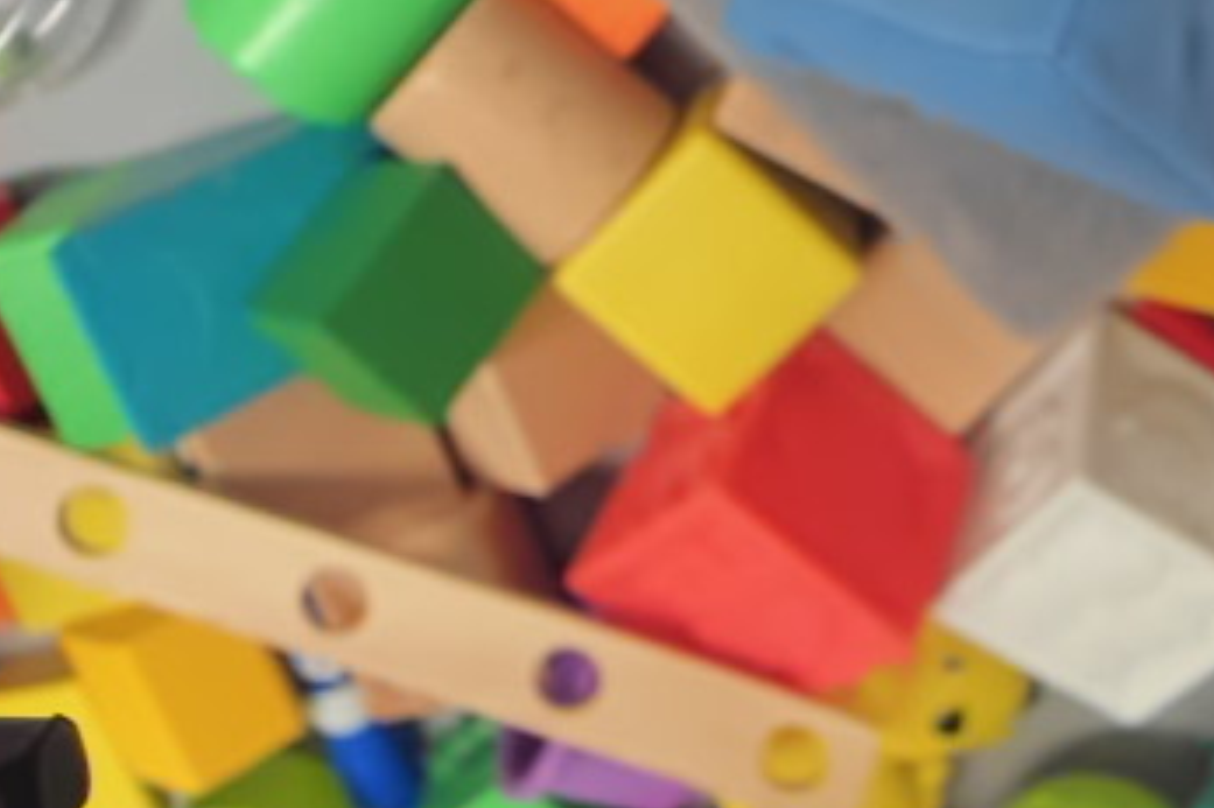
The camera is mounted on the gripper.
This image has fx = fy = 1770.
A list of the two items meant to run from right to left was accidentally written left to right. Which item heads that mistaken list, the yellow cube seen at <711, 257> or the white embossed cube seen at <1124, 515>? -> the yellow cube
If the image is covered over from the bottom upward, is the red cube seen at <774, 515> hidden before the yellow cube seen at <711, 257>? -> yes
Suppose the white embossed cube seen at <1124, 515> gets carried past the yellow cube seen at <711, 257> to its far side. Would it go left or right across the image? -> left
